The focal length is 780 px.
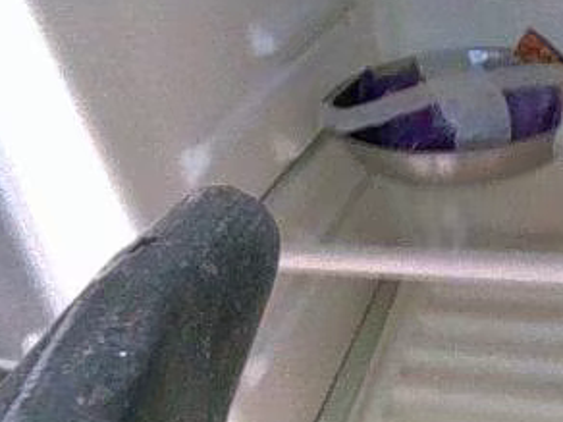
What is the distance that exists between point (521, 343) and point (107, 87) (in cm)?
32.9

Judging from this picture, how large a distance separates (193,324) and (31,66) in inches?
9.00

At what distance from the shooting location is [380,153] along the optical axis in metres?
0.415

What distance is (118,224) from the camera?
1.067ft

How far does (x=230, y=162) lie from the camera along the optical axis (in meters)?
0.400

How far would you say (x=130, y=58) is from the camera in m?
0.327

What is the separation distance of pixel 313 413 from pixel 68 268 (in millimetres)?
235

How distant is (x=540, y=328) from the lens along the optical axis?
519mm

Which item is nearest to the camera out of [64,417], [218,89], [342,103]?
[64,417]

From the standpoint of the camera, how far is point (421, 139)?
0.415m

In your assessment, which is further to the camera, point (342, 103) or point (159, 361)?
point (342, 103)

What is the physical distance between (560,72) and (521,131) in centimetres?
7.4

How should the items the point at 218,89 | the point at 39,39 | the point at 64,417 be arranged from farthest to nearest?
the point at 218,89 → the point at 39,39 → the point at 64,417

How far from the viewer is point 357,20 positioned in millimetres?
524

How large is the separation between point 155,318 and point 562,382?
17.83 inches

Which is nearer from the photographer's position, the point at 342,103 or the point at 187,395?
the point at 187,395

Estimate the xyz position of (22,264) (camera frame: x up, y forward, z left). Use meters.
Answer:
(-0.019, 0.294, 0.089)

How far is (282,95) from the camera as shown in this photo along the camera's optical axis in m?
0.442

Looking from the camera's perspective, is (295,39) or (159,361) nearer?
(159,361)

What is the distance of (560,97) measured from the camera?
1.352 ft

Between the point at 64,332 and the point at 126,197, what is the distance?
26.1cm

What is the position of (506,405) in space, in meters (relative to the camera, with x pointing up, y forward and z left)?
(-0.121, 0.471, -0.138)

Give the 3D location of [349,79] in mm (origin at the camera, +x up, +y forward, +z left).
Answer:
(81, 488, -43)
